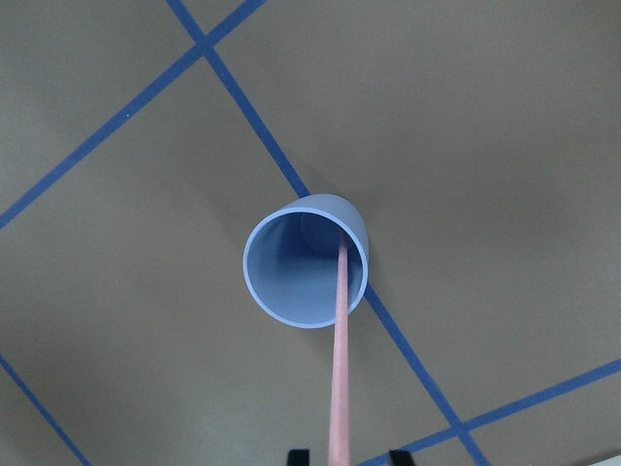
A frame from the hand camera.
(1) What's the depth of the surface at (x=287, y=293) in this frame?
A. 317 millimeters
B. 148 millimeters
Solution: A
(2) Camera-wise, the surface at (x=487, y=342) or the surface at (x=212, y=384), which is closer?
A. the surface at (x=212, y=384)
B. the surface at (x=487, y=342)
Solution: B
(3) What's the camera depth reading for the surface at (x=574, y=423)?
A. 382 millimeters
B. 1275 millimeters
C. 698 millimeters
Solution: A
